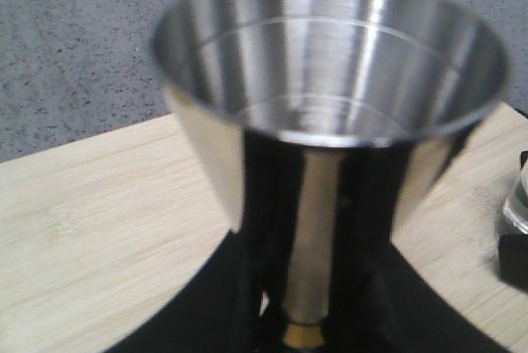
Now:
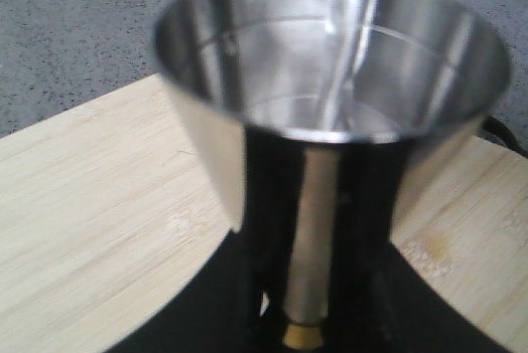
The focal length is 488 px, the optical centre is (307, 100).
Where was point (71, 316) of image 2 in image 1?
hidden
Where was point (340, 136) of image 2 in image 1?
moved
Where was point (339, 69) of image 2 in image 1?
moved
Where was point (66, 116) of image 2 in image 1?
hidden
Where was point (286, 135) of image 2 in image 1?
moved
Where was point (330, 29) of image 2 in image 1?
moved
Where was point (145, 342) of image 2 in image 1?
on the gripper
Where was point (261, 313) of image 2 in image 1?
on the gripper
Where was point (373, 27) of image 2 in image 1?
moved
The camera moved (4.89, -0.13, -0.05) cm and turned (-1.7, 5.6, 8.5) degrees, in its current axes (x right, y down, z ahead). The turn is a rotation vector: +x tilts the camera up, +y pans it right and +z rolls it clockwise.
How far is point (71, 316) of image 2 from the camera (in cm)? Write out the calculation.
Same point in image 1: hidden, so can't triangulate
Depth ≈ 18.4 cm
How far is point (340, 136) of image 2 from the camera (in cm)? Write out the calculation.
Same point in image 1: it moved, so can't triangulate
Depth ≈ 5.3 cm
